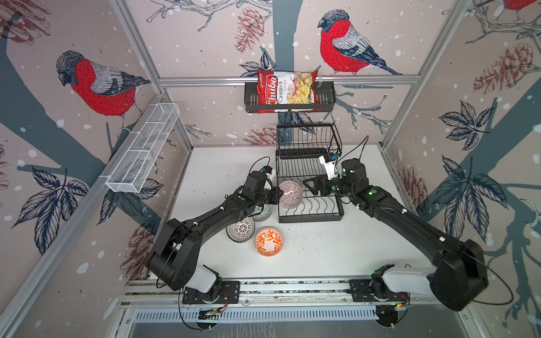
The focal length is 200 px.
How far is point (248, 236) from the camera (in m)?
0.831
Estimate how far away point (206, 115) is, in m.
1.111
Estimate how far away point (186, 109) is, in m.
1.080
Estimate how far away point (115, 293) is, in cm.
74.7
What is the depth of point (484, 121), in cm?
65.2
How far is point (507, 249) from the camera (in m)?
0.611
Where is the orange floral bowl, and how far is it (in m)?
(268, 242), 0.861 m
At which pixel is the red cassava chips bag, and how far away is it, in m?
(274, 88), 0.883 m
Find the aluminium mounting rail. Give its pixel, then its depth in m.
(133, 293), 0.758 m
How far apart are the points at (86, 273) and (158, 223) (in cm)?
36.5
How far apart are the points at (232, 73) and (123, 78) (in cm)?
42.2
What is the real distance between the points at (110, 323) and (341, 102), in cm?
130.4
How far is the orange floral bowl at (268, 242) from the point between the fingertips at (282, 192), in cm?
21.8
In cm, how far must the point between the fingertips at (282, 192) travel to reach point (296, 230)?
18.4
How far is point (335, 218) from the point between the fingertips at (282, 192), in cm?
26.8
